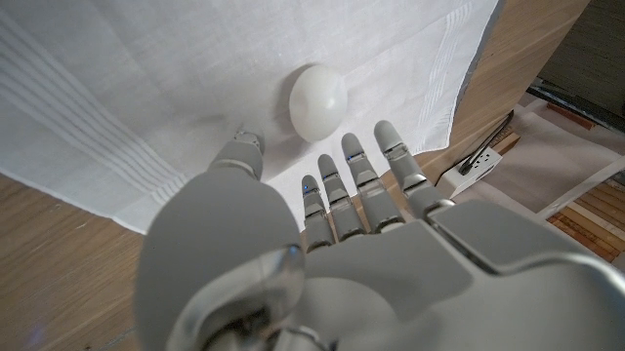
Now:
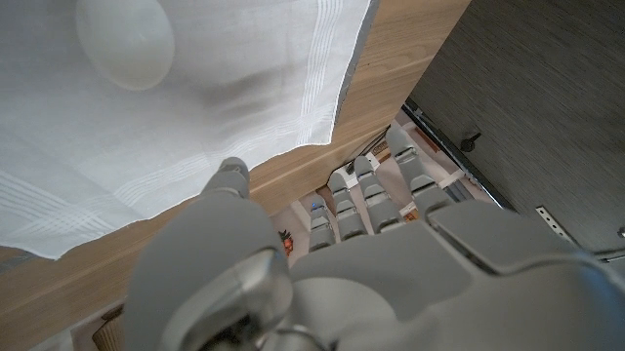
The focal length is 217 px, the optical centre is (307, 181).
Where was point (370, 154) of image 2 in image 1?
[488, 148]
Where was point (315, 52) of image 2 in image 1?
[439, 63]
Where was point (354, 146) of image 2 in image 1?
[467, 143]
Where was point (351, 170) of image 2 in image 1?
[466, 169]
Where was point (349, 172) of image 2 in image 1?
[463, 172]
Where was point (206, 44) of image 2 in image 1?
[353, 90]
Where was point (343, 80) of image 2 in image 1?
[463, 80]
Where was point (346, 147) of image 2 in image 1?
[458, 146]
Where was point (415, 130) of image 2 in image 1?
[548, 107]
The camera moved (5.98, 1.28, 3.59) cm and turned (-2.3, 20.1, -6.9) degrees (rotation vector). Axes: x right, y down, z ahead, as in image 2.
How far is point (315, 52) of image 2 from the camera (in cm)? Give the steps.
Same point in image 1: (439, 63)
Lens distortion: small, but non-square pixels can throw off triangulation
Depth by eye ≈ 23.9 cm
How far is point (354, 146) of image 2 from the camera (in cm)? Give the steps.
Same point in image 1: (467, 143)
Lens distortion: small
With the camera's turn undone = (467, 143) rotated by (2.3, -20.1, 6.9) degrees = (374, 153)
Shift in x = 374 − 354 = 20 px
Pixels from centre = 374 − 307 = 67 px
Depth = (focal length × move right − pixels from centre × move ahead) ÷ shift = (217 × 5.98 − 67 × 3.59) ÷ 20 = (1297.66 − 240.53) ÷ 20 = 1057.13 ÷ 20 = 52.9 cm
